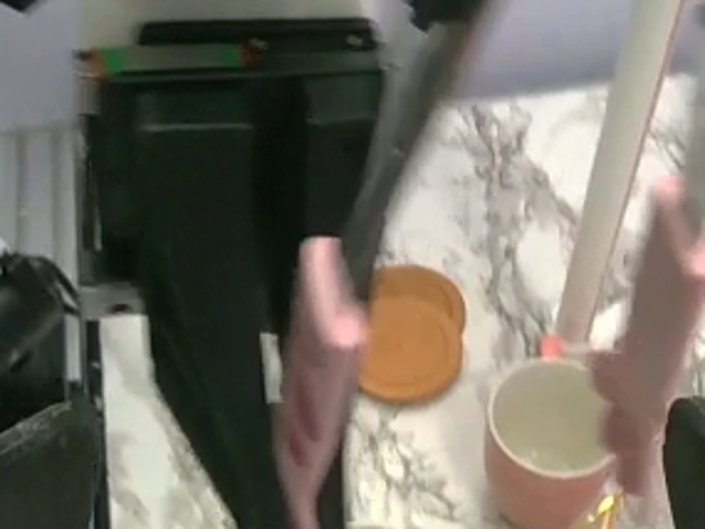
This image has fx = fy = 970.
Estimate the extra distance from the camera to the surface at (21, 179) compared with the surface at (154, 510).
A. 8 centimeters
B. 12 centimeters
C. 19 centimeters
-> C
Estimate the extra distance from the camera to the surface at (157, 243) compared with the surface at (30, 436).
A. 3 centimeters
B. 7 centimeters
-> B
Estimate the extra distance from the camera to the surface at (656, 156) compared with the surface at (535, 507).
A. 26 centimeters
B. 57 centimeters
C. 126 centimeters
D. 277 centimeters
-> A
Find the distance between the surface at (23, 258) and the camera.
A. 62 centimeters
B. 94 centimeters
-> A
